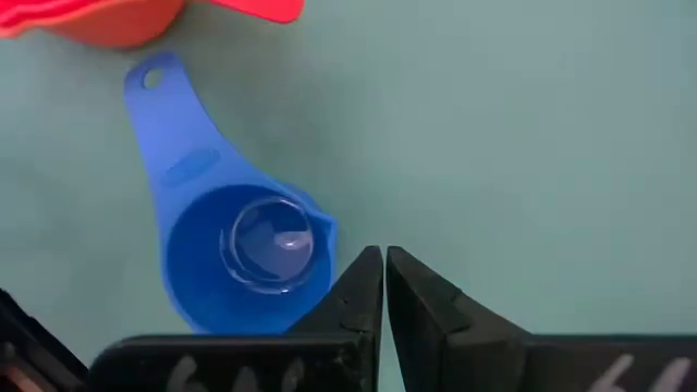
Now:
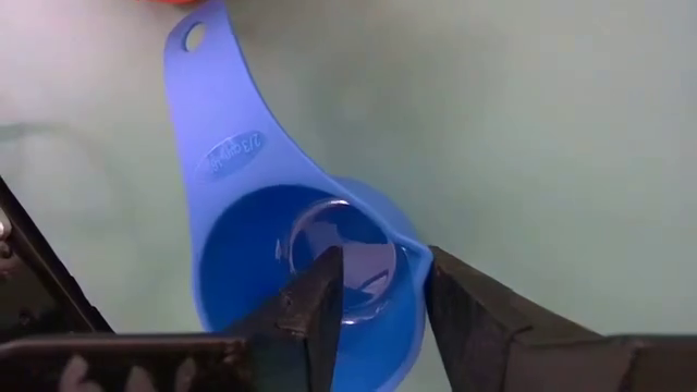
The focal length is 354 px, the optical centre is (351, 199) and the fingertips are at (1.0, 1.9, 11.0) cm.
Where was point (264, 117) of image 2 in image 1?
[212, 139]
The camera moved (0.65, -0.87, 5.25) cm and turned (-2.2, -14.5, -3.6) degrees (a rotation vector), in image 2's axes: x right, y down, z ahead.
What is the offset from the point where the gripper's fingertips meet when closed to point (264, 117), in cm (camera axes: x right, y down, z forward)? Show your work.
Match in image 1: (212, 139)
Lens distortion: small
Without the rotation = (212, 139) rotated by (2.2, 14.5, 3.6) degrees = (311, 124)
Shift in x = 311 - 264 = 47 px
Pixels from centre = 311 - 351 = -40 px
Depth = (focal length * move right - pixels from centre * move ahead) / shift = (354 * 0.65 - (-40) * 5.25) / 47 = (230.1 - (-210)) / 47 = 440.1 / 47 = 9.4 cm
Right of the camera = (x - centre x) * depth / focal length = (264 - 351) * 9.4 / 354 = -2.3 cm
Down from the camera = (y - centre y) * depth / focal length = (117 - 199) * 9.4 / 354 = -2.2 cm
From the fingertips = (right, down, depth) - fingertips = (-2.3, -2.2, 9.4) - (1.0, 1.9, 11.0) = (-3.3, -4.1, -1.6) cm
Between the fingers? no
